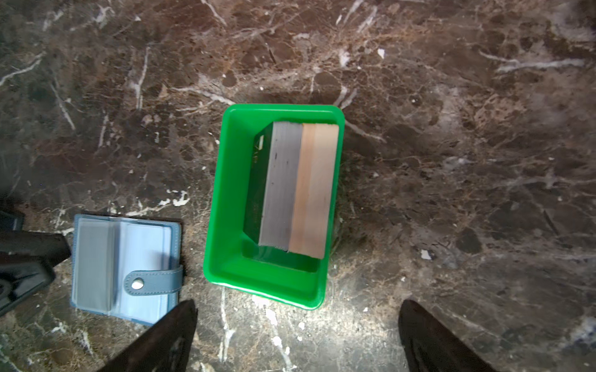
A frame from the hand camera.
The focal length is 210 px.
(1) Would tapping the card holder near 137,253 from the left move it closer to the middle of the image? Return JSON.
Solution: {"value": "yes"}
(2) Does dragging the card holder near 137,253 rightward take it away from the middle of the image? Return JSON.
Solution: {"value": "no"}
